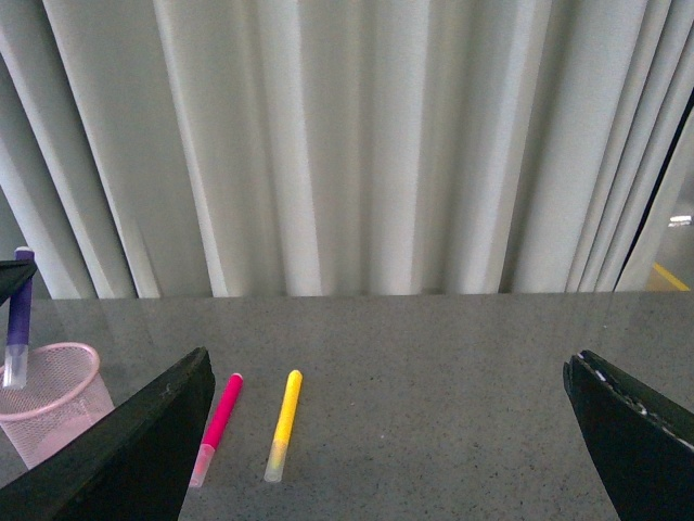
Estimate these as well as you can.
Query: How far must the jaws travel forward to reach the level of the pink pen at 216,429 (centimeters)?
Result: 21.3 centimeters.
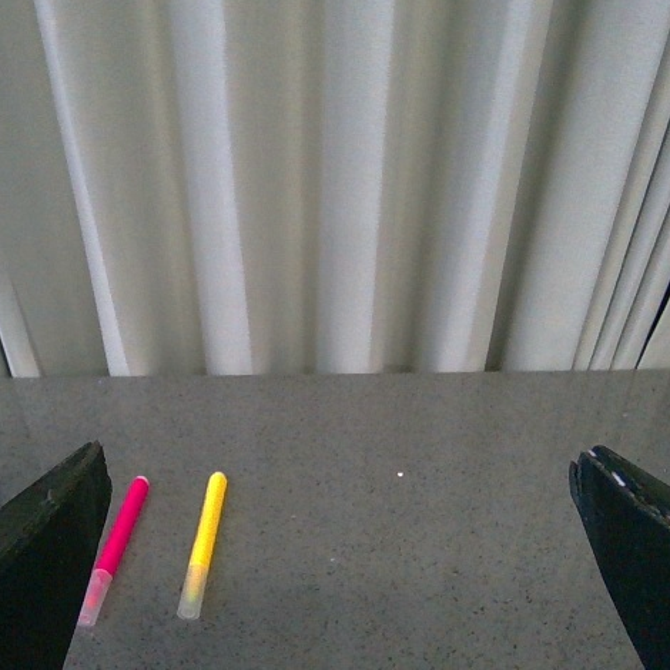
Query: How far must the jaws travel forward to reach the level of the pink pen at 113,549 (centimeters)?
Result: 21.3 centimeters.
